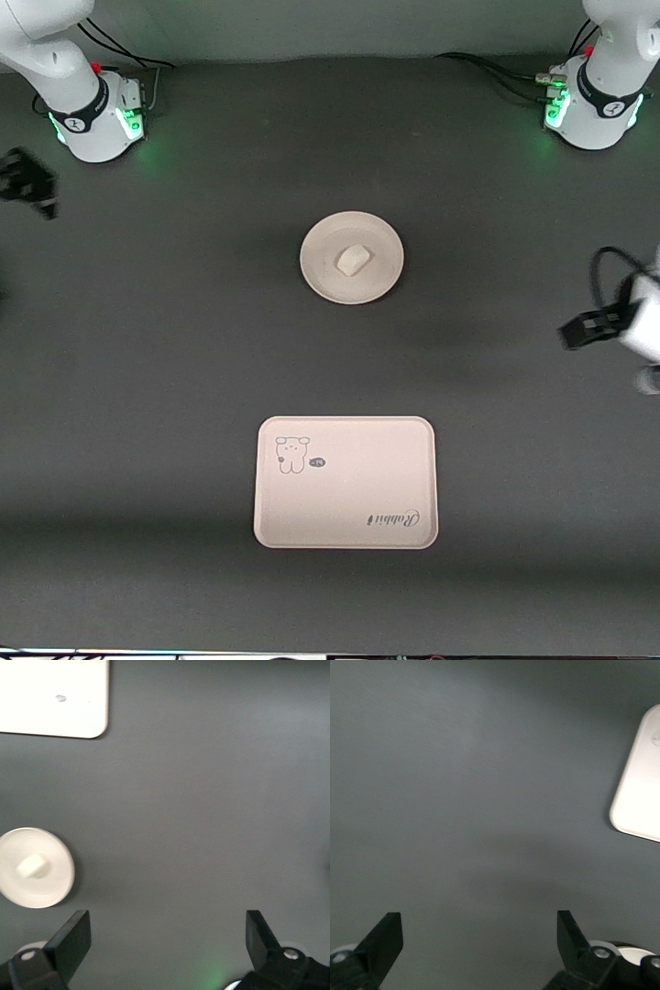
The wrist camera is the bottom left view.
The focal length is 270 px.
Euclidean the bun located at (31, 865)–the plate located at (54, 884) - 7.2 cm.
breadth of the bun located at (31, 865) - 4.4 cm.
